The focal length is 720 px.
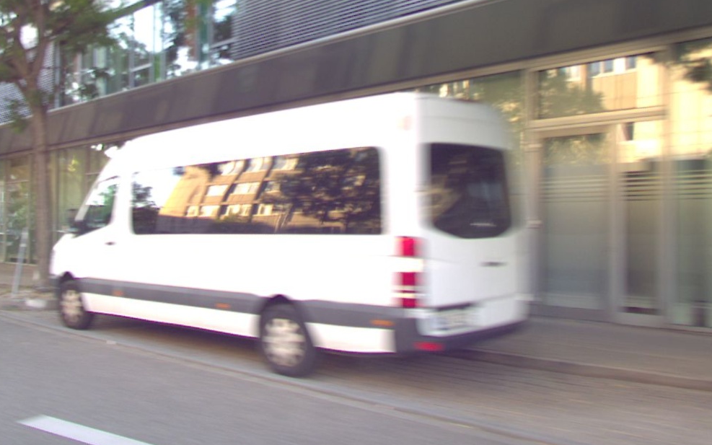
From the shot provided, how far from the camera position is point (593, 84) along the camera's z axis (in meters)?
10.5

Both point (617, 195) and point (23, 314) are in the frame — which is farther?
point (23, 314)

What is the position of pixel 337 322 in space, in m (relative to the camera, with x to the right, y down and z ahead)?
(-0.17, 0.85, 6.40)

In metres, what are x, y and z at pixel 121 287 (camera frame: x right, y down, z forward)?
(-2.96, 0.80, 8.76)

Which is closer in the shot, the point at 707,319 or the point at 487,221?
the point at 487,221

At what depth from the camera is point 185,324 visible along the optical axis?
7820mm

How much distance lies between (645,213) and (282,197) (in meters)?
5.33

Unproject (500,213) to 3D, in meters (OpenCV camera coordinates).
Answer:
(1.26, -0.08, 6.68)

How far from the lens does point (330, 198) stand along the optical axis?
28.2ft

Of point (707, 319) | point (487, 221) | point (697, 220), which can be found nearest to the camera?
point (487, 221)

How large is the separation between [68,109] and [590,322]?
465 inches

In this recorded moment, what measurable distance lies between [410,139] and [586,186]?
5.05 metres

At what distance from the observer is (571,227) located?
10101mm

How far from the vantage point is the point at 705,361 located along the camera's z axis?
7.62 m

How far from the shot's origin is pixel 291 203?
698 cm

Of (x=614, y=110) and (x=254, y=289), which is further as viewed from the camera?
(x=614, y=110)

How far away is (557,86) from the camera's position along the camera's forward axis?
1082 cm

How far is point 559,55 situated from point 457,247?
5.27 meters

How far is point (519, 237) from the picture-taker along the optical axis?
7035 mm

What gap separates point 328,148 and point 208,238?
6.03ft

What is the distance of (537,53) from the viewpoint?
34.3ft

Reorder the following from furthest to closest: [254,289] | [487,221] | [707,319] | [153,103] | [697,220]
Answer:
[153,103] > [707,319] > [697,220] > [254,289] > [487,221]

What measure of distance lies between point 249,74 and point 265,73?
1.08 ft
